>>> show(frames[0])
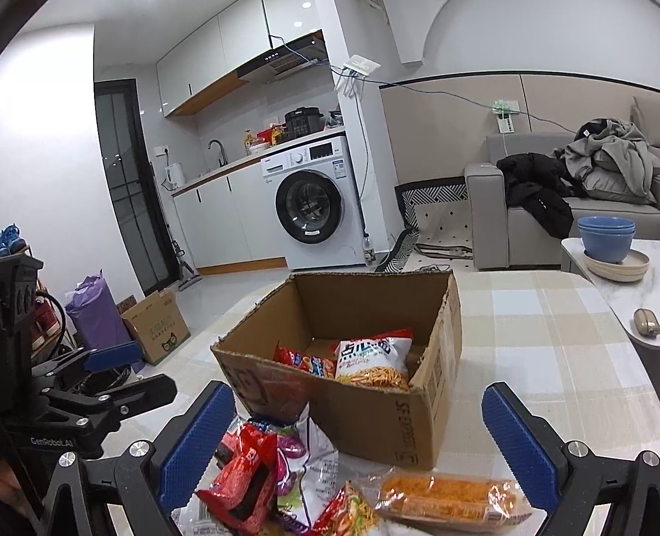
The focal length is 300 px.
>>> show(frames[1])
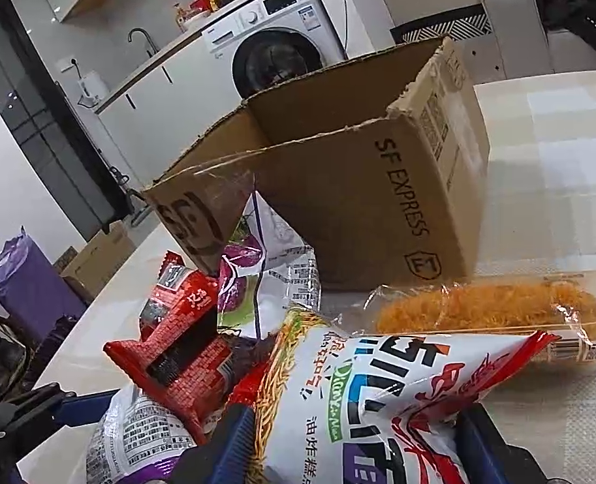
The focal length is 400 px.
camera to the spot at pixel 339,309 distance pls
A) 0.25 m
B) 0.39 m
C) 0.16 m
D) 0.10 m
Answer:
A)
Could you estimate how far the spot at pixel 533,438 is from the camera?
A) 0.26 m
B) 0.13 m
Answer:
B)
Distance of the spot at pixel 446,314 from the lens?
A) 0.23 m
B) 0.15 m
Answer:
B)
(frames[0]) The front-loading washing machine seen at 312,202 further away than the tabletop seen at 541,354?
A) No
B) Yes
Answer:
B)
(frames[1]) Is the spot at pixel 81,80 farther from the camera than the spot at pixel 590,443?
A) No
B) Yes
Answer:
B)
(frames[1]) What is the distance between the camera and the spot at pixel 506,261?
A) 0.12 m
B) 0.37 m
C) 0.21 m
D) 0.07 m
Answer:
C)
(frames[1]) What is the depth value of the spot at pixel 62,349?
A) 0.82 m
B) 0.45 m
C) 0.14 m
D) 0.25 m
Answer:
B)
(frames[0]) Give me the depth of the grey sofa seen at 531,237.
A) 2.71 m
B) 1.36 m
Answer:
B)
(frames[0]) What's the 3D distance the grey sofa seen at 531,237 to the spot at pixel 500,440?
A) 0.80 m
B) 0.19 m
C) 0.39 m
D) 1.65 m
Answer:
D)
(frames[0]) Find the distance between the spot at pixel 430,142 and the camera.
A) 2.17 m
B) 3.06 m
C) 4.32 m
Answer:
A)
